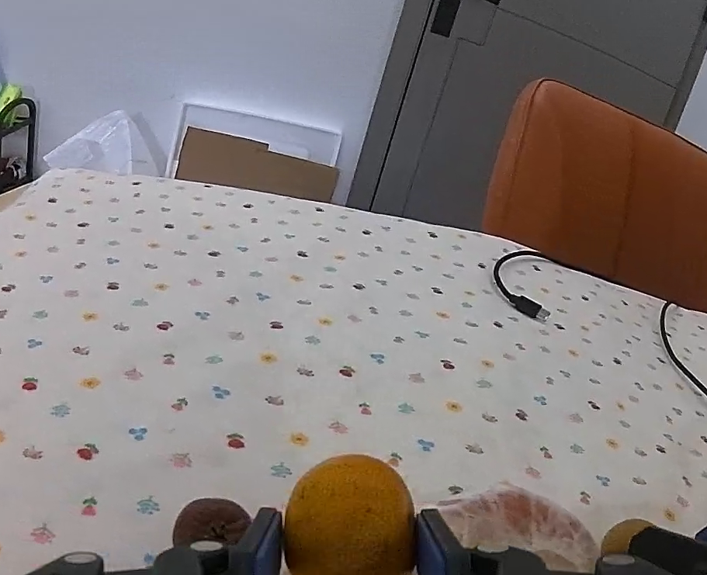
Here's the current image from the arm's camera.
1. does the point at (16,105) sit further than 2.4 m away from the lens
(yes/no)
no
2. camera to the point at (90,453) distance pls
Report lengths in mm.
Looks like 182 mm.
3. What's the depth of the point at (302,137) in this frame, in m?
Its depth is about 1.560 m.
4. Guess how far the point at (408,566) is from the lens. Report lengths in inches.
About 5.0 in from the camera.
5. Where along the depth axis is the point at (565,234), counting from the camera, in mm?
It's 554 mm away.
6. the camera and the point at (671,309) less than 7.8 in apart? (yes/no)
no
